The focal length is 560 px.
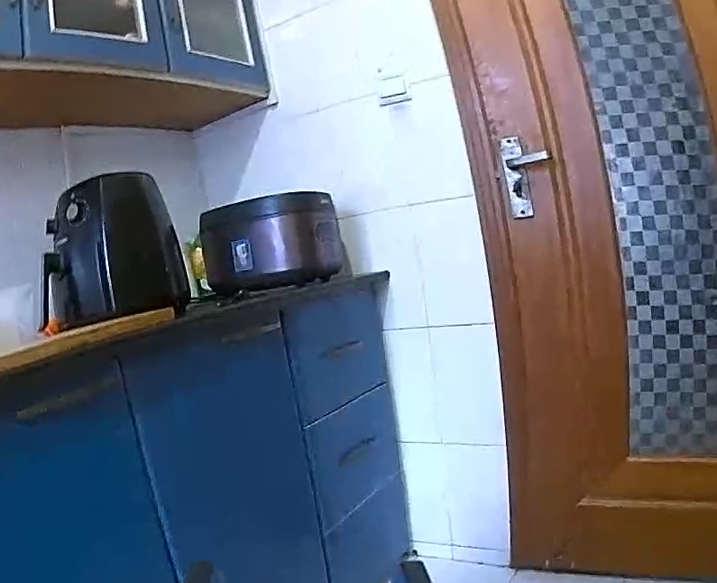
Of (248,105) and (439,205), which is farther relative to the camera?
(248,105)

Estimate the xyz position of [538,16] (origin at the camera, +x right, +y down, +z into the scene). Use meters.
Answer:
(0.402, -0.636, 1.089)

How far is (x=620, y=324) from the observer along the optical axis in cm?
110.0

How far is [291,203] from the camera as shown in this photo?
3.828 feet

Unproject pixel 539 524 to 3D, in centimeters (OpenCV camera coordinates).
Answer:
(45.8, 54.4, 121.8)

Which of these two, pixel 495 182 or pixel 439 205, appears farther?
pixel 439 205

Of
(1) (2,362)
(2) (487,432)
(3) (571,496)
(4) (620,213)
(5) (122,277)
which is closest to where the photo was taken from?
(1) (2,362)

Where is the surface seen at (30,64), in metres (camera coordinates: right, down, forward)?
(-0.569, -0.461, 0.834)

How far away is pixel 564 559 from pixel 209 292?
3.578ft

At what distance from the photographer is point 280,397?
1005 mm

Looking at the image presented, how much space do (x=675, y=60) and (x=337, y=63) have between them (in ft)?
2.644

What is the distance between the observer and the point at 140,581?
0.661 meters

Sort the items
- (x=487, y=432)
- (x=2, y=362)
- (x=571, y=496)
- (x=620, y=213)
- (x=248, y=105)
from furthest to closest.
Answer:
(x=248, y=105)
(x=487, y=432)
(x=571, y=496)
(x=620, y=213)
(x=2, y=362)

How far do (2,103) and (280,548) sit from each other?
1.065 metres

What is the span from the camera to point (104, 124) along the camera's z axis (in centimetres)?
128.0

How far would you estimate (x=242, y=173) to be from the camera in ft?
5.033

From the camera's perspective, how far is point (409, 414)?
1.393 m

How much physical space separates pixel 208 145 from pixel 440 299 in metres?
0.816

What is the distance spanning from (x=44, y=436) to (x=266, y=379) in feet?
1.467

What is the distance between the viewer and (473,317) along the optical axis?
4.213 feet

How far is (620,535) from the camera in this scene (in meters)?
1.113

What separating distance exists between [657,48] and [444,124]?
1.749ft

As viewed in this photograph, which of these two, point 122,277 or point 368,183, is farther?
point 368,183
